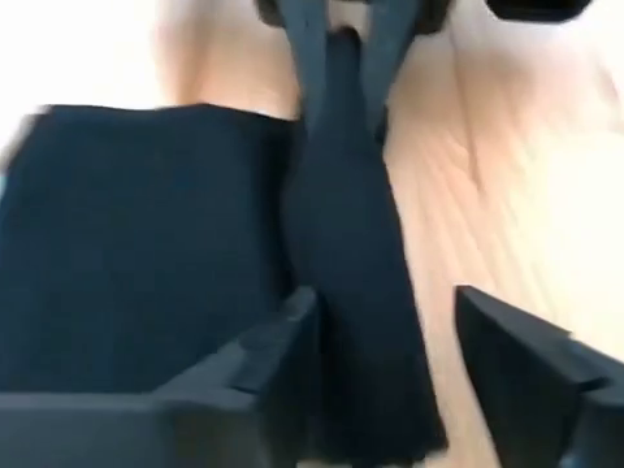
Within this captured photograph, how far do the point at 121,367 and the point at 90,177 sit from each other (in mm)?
79

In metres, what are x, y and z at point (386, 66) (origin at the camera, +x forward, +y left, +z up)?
(0.149, -0.027, 0.060)

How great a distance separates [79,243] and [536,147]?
0.193 m

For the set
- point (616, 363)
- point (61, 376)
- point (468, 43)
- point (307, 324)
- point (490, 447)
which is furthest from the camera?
point (468, 43)

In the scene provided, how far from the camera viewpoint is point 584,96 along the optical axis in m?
0.181

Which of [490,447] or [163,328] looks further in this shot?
[163,328]

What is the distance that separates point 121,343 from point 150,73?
11.6cm

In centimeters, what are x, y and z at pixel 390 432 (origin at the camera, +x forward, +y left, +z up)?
(13.1, -2.5, -6.3)

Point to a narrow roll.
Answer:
(349,260)

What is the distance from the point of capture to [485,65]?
0.622 ft

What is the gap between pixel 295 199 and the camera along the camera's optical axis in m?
0.153

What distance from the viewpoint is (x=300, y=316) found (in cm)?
8.6

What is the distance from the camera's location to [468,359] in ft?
0.308

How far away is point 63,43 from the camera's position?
0.655 ft

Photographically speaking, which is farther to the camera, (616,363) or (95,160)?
(95,160)

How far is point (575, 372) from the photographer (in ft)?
0.193

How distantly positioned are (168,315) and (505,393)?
0.406 feet

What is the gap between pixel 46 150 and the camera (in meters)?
0.179
